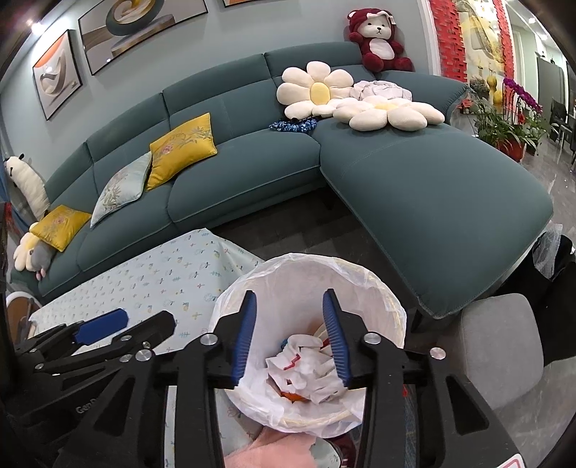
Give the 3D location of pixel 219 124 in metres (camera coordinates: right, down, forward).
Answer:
(-0.412, -0.690, 1.133)

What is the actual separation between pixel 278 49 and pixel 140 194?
1.225m

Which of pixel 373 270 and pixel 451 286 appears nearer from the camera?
pixel 451 286

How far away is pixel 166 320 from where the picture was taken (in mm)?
125

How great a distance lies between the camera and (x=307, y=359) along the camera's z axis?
357 mm

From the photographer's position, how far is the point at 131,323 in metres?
0.352

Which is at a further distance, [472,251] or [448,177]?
[448,177]

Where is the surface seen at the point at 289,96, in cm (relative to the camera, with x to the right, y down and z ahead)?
(-0.1, -84.9, 110.2)

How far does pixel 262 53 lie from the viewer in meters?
1.067

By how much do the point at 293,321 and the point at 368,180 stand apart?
1.397ft

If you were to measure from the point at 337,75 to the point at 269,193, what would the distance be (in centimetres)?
93.4

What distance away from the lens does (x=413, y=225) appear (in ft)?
1.450

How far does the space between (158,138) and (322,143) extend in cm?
101.5

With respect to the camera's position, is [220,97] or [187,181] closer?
[187,181]

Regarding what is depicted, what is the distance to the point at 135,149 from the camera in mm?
1105

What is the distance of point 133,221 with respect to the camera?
82.6 cm

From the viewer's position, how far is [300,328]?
0.439 metres
